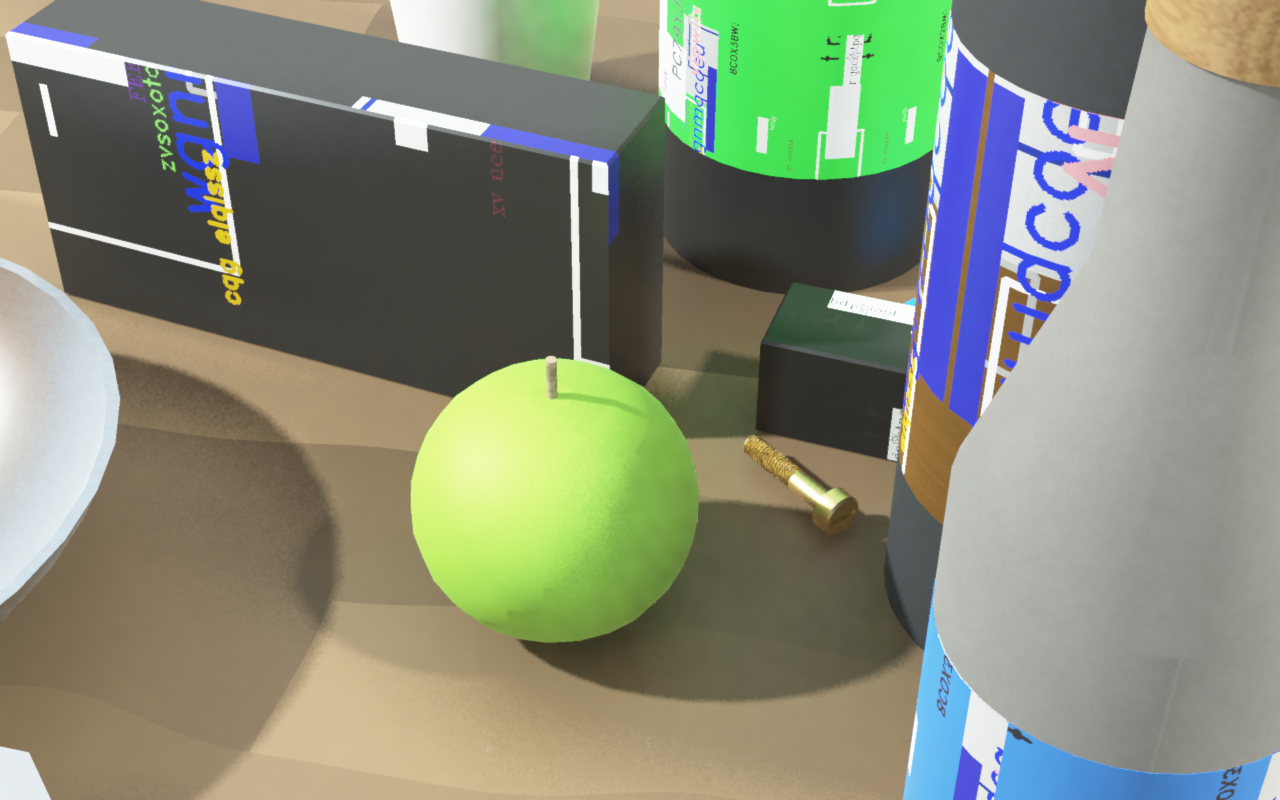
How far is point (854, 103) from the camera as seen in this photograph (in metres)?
0.508

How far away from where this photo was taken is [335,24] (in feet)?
2.233

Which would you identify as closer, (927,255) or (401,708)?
(927,255)

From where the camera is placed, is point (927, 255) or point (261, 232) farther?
point (261, 232)

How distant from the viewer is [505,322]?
0.484 m

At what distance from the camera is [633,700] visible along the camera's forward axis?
42.2cm

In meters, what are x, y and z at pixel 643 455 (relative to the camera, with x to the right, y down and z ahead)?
(0.001, 0.012, 0.407)

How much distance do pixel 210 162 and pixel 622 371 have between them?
12.2cm

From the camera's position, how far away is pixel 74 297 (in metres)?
0.545

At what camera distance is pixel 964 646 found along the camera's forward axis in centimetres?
26.9

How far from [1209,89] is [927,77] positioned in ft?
1.008

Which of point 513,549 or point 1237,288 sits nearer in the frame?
point 1237,288

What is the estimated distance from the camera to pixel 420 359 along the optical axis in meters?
0.504

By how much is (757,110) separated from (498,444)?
0.509 ft

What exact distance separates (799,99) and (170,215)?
0.574ft

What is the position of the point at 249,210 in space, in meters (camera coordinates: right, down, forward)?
(-0.104, -0.051, 0.496)

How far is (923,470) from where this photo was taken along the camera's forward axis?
0.410 m
